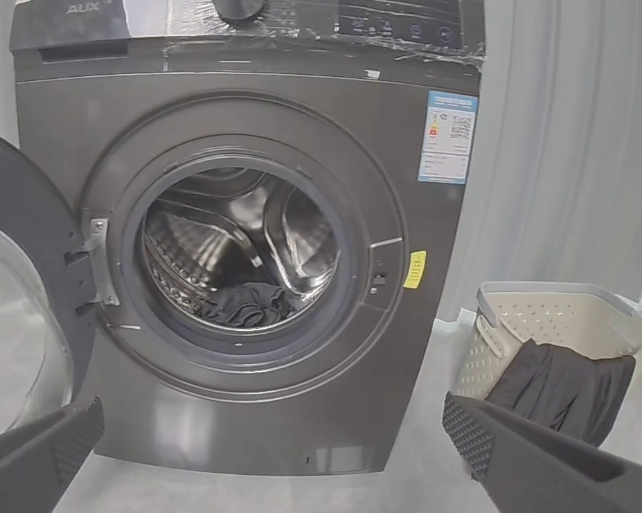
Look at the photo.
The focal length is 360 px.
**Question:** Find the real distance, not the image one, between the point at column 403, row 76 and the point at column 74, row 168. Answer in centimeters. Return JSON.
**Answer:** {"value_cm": 42.9}

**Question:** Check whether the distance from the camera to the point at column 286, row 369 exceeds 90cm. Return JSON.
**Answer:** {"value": false}

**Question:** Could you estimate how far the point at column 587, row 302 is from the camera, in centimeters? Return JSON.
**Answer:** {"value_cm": 82.4}

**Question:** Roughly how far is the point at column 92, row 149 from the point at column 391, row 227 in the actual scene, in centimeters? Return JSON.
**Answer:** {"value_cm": 40.3}

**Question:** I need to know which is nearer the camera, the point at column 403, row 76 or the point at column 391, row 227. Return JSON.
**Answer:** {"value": "point at column 403, row 76"}

